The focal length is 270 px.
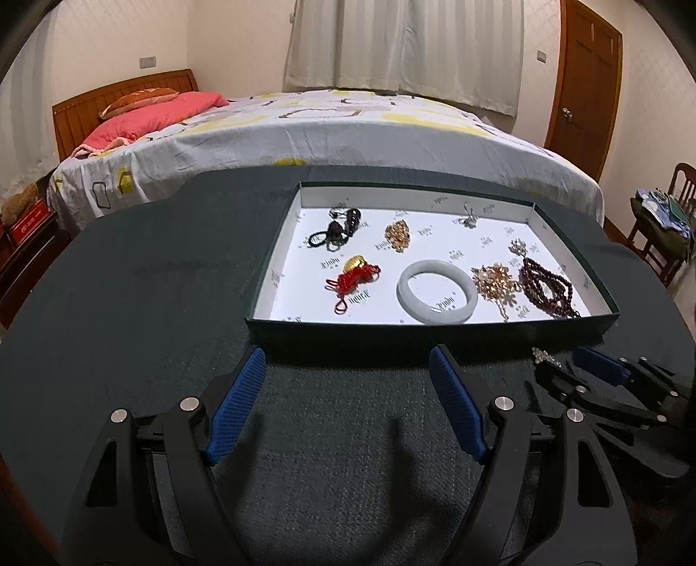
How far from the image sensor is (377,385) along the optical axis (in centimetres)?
16.0

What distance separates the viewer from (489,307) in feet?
0.679

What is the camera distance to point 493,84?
1.273 m

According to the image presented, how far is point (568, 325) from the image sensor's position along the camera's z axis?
15.5 centimetres

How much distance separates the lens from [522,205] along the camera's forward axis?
30.6cm

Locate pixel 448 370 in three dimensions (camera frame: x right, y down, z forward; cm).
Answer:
(3.8, 3.4, 9.3)

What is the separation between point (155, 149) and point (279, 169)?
41.4 centimetres

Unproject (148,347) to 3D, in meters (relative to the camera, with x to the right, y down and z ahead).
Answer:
(-0.159, 0.053, 0.166)

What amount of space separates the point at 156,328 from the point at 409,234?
0.867 ft

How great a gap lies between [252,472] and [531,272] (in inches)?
11.27

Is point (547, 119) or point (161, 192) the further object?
point (547, 119)

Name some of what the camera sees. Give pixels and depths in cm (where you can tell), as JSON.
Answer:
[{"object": "shallow dark green box", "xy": [391, 333], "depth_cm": 15.3}, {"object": "dark red bead string", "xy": [546, 287]}, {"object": "dark green cloth", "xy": [130, 283], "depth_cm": 21.7}, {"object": "white jade bangle", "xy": [435, 291]}, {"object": "wooden door", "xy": [583, 82]}, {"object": "red knot charm", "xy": [353, 278], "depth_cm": 21.6}]

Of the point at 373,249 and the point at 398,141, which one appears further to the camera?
the point at 398,141

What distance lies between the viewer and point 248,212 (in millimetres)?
316

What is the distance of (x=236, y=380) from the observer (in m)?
0.086

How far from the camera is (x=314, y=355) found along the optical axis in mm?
174

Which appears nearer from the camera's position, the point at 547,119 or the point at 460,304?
the point at 460,304

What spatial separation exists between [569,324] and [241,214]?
14.42 inches
